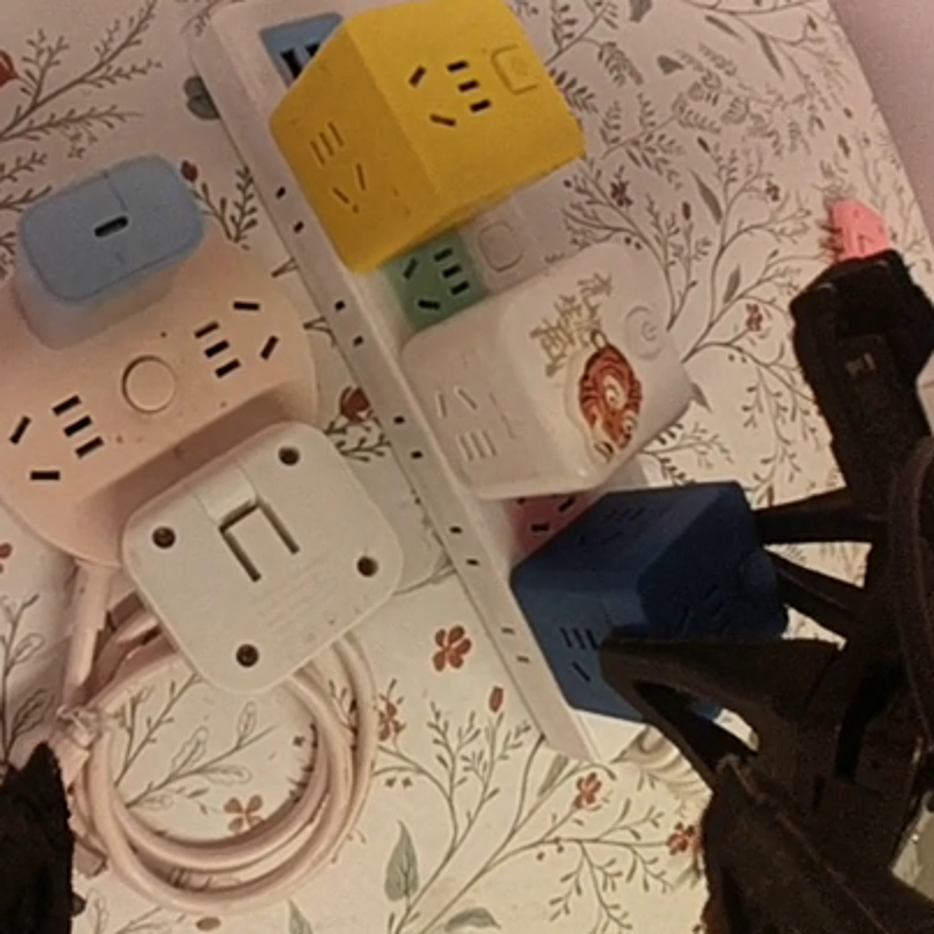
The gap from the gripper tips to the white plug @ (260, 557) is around 10.9 cm.
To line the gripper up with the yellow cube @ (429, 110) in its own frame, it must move 7.6 cm up.
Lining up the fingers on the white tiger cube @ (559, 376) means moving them 4.4 cm to the right and 1.2 cm up.
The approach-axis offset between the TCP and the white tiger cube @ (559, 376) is 12.1 cm.
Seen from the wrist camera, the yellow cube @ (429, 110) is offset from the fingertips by 1.1 cm to the right.
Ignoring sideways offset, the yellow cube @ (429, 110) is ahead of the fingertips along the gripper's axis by 14.8 cm.
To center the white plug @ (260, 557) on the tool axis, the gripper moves 3.2 cm to the left and 2.9 cm down.
